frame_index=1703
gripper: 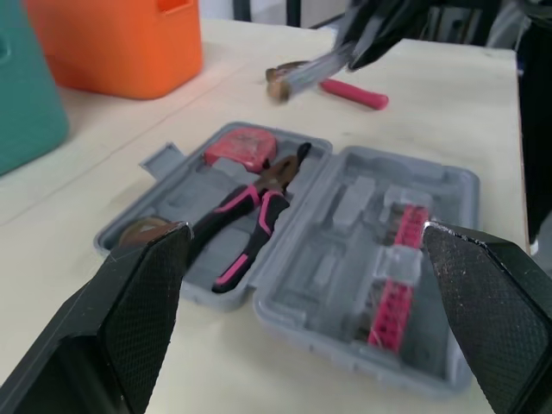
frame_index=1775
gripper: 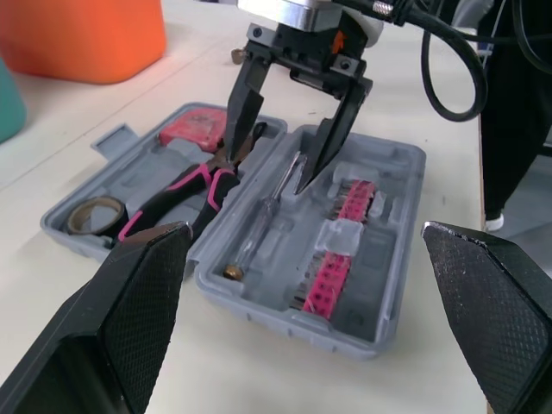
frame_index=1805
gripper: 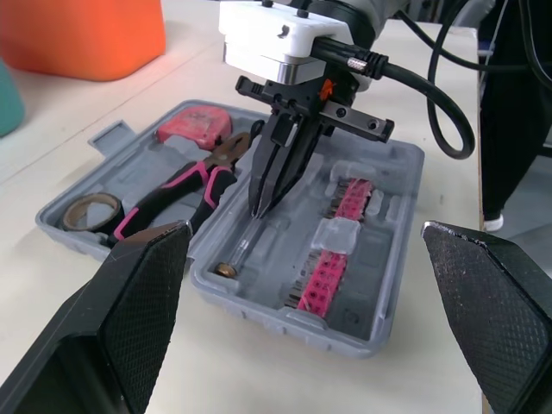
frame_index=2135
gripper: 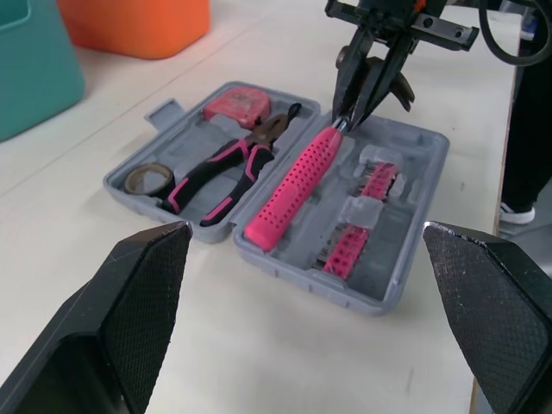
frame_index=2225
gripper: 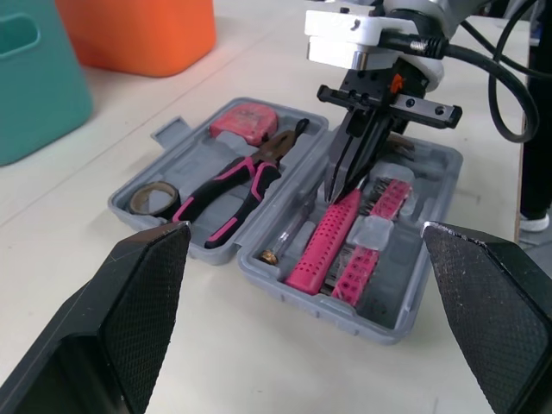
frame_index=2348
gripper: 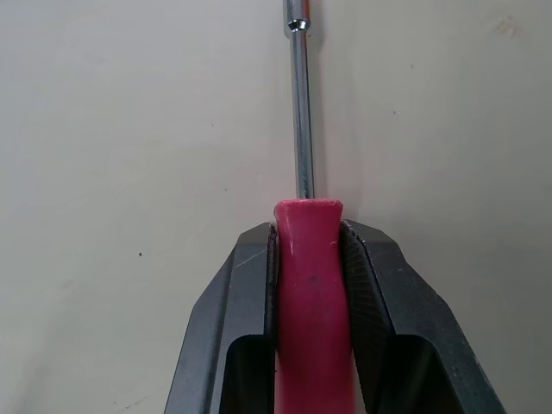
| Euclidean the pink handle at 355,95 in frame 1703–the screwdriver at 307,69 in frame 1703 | 273 millimetres |
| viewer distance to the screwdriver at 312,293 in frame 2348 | 81 millimetres |
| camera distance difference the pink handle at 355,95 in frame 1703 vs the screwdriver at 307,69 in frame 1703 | 249 millimetres |
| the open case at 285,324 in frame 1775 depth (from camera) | 182 millimetres |
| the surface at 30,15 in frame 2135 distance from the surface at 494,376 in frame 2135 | 442 millimetres |
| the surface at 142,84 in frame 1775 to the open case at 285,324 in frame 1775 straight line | 399 millimetres |
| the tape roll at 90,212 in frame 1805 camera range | 257 millimetres |
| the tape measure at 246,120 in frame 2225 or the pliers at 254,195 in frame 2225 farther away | the tape measure |
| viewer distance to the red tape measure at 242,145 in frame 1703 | 327 millimetres |
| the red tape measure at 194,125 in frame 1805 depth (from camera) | 324 millimetres |
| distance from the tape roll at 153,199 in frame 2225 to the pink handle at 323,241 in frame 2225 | 151 millimetres |
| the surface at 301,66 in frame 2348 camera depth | 109 millimetres |
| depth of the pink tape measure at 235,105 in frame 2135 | 356 millimetres |
